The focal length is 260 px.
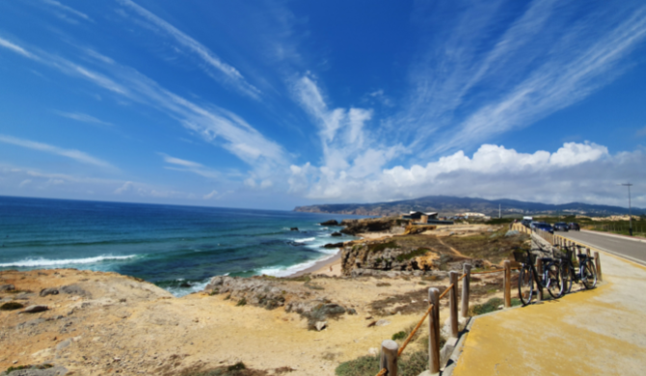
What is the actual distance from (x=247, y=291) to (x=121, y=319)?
615 cm

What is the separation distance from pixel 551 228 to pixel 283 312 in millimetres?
37956

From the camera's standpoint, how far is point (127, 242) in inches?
1800

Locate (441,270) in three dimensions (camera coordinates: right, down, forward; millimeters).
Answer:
(9718, 6783, 21672)

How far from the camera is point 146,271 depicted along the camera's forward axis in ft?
94.5

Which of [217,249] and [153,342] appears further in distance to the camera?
[217,249]

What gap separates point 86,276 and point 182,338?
48.9ft

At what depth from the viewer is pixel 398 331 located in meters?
9.05

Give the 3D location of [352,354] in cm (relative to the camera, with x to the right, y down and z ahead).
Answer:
(86, 488, 773)

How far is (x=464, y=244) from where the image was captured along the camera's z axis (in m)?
30.4

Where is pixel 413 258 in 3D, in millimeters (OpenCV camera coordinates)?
(8717, 6853, 25469)

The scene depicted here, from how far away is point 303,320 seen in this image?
1180cm

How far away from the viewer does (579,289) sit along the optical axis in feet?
30.0

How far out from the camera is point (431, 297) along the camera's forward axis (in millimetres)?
4348

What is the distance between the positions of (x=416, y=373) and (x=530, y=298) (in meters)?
4.70

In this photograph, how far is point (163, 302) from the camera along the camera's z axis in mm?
15148

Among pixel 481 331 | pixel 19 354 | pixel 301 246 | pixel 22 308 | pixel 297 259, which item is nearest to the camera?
pixel 481 331

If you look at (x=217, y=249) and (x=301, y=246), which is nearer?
(x=217, y=249)

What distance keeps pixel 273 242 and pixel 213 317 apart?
139ft

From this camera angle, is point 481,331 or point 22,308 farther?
point 22,308

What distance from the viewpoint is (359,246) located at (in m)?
32.8

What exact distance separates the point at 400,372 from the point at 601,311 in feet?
19.4

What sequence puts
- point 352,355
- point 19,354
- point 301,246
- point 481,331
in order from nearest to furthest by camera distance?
point 481,331 → point 352,355 → point 19,354 → point 301,246
